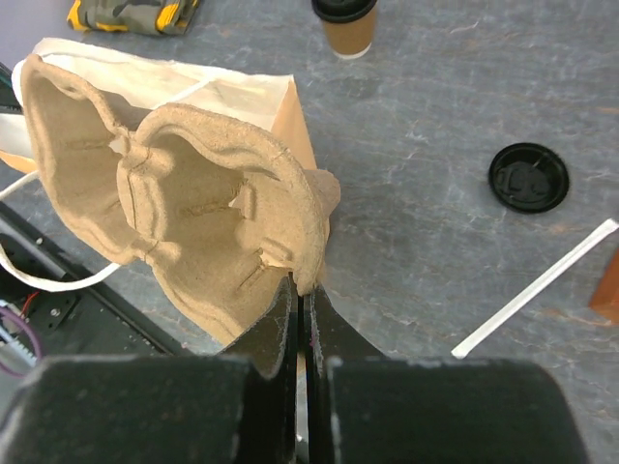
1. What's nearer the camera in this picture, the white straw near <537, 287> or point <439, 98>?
white straw near <537, 287>
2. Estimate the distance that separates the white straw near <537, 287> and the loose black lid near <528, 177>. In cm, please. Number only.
13.5
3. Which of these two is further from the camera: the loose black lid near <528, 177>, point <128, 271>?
point <128, 271>
